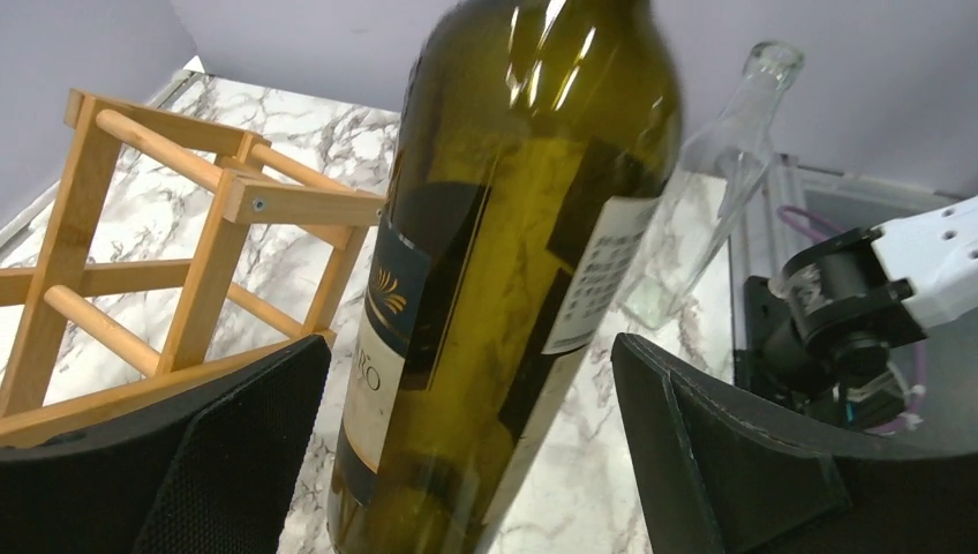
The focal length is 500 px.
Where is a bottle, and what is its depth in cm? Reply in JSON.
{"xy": [541, 135], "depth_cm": 10.4}
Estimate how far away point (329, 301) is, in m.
0.345
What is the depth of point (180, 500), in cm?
7.8
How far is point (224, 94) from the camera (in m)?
0.655
